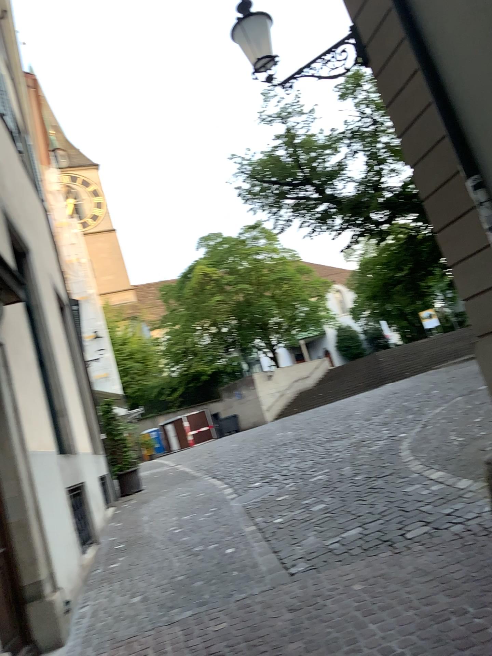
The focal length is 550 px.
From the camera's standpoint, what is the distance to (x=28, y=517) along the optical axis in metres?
4.40

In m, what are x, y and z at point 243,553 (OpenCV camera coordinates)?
(-0.03, 2.05, 4.93)

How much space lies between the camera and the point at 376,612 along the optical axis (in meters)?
3.27

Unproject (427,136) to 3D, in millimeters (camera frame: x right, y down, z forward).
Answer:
(1486, -1562, 4484)

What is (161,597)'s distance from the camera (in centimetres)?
445

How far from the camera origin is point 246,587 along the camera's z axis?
426cm

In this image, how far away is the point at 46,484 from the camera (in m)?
4.73

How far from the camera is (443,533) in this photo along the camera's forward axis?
4.25 meters

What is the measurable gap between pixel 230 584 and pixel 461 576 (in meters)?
1.82

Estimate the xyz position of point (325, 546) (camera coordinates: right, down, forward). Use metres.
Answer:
(0.67, 1.88, 4.67)

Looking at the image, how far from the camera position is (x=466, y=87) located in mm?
3850

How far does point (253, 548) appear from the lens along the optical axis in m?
4.98

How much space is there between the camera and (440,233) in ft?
15.4

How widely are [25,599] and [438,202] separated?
4.58m
